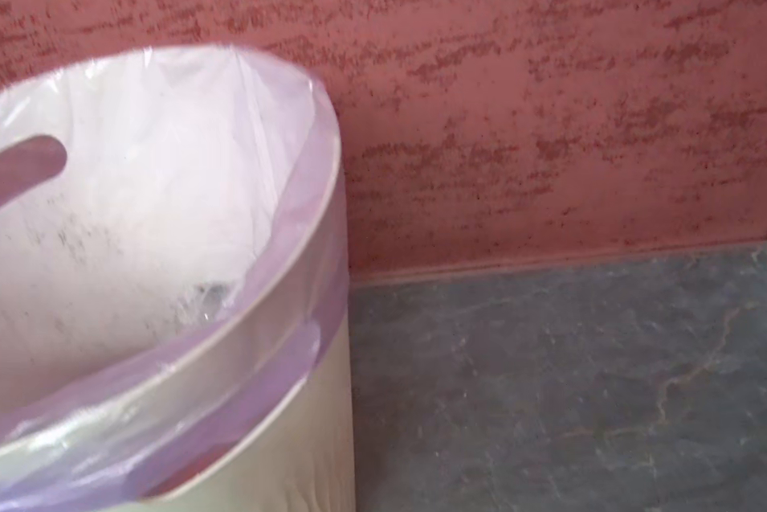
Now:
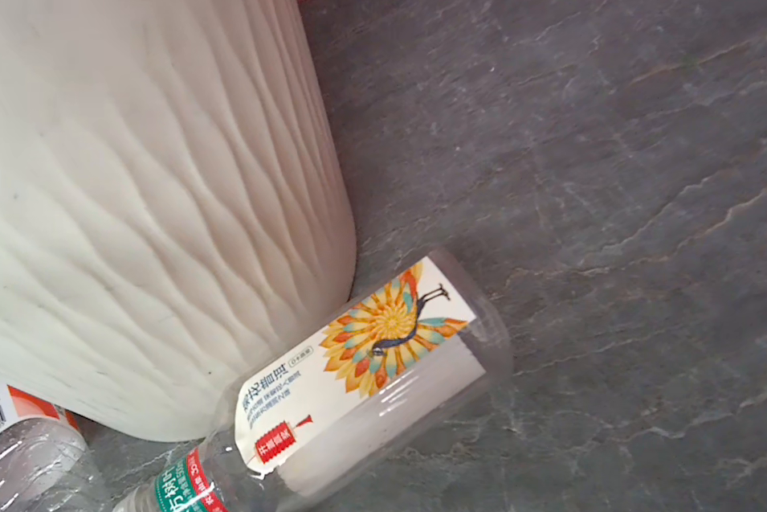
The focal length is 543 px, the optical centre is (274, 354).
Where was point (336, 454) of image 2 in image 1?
out of view
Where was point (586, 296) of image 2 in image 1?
out of view
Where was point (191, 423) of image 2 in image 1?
out of view
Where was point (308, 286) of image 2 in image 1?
out of view
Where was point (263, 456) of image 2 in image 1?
out of view
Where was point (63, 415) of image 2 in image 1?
out of view
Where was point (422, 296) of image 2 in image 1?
out of view
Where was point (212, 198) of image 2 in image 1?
out of view
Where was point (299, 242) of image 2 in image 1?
out of view
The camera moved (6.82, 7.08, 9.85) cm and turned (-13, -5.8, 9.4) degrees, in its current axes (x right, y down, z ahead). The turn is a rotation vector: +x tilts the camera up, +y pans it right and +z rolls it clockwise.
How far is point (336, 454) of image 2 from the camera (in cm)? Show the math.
In image 1: out of view, so can't triangulate
Depth ≈ 24.0 cm
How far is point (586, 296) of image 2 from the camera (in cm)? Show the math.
In image 1: out of view, so can't triangulate
Depth ≈ 27.4 cm
